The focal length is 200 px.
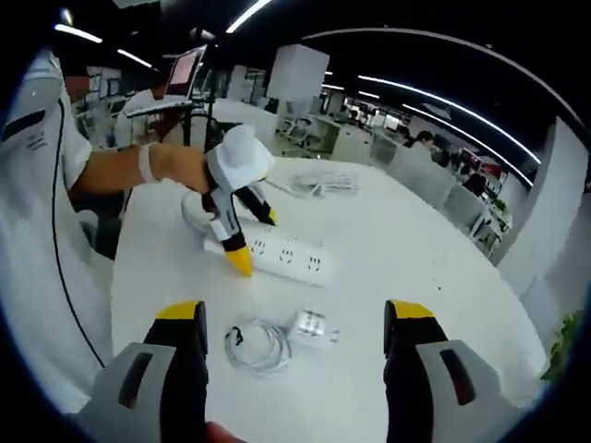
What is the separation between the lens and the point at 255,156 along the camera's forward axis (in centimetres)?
22.9

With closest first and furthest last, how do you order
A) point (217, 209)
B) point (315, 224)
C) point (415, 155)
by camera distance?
point (217, 209), point (315, 224), point (415, 155)

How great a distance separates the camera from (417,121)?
3597 millimetres

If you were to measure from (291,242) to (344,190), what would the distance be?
387mm

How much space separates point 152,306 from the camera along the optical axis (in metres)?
0.188

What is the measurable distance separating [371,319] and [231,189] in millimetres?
283

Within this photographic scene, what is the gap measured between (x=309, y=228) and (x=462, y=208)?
1.638 metres

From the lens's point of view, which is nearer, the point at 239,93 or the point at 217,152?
the point at 217,152

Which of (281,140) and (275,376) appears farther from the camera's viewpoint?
(281,140)

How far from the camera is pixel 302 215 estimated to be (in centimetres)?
45.2

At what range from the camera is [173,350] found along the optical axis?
0.056 meters

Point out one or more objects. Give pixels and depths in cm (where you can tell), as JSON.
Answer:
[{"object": "power strip", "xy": [282, 257], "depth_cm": 29.7}, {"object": "worktop", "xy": [416, 269], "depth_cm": 39.2}, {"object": "cable", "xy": [255, 344]}]

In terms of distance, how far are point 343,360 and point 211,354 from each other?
0.539ft

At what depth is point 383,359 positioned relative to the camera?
206mm

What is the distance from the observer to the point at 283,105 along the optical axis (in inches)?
147.78

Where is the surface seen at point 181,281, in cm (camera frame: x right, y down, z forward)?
(-16.3, 8.6, 23.7)

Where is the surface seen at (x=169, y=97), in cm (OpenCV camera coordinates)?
(-55.0, -54.2, 59.2)

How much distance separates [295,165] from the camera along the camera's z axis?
0.722m
